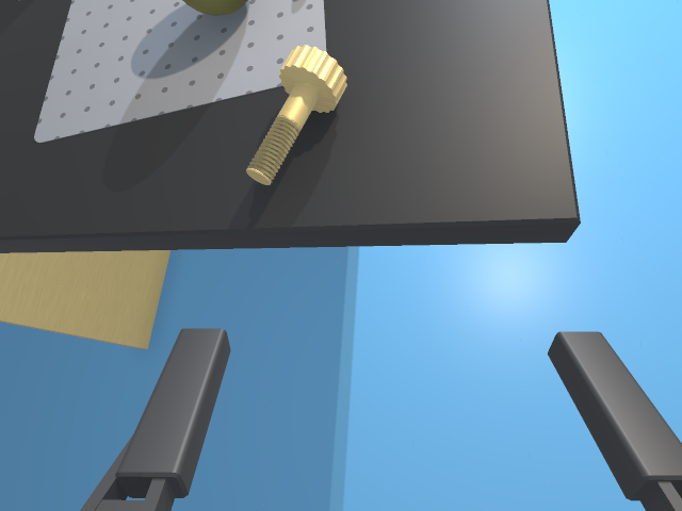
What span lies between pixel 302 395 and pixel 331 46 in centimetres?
72.8

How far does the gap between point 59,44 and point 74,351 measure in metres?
0.909

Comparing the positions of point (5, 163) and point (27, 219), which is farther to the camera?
point (5, 163)

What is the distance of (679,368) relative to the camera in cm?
70.6

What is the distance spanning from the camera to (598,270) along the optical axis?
79.4 cm

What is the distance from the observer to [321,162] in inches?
9.51

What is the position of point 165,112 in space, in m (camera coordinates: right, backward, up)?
(-0.127, -0.289, 0.104)

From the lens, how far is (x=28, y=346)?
3.489ft

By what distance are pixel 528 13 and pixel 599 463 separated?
750mm

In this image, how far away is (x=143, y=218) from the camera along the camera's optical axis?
259 mm

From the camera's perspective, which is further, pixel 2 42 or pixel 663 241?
pixel 663 241

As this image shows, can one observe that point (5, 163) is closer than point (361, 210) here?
No

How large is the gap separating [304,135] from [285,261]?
2.400 feet

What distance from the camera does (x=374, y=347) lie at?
0.846 m

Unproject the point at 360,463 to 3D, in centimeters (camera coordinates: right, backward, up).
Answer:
(3.8, -77.5, -40.5)

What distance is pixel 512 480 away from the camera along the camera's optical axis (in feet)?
2.321

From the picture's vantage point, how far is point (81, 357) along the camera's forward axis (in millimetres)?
1012

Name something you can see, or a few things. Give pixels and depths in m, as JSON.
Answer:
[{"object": "bolt", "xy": [310, 88], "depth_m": 0.231}]
